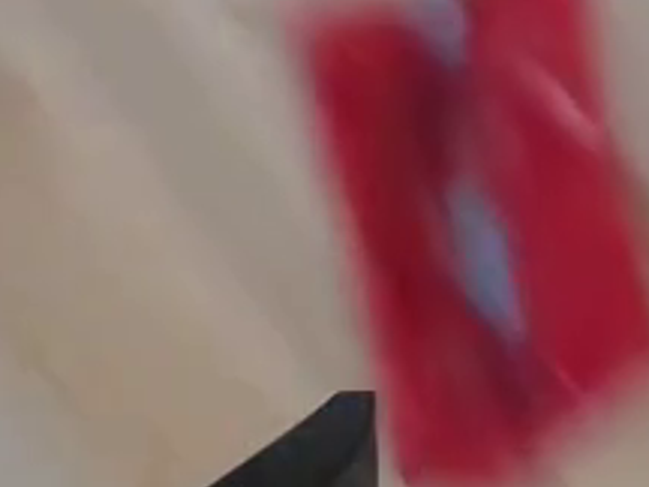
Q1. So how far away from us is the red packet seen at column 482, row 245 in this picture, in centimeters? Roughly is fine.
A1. 21 centimeters

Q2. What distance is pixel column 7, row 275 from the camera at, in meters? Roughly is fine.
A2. 0.26 meters

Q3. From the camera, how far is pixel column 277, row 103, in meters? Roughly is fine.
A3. 0.23 meters

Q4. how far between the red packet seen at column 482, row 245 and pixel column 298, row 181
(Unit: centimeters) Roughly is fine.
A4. 5 centimeters

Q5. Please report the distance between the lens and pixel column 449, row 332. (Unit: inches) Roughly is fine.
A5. 8 inches

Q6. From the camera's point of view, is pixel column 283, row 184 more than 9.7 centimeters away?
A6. yes

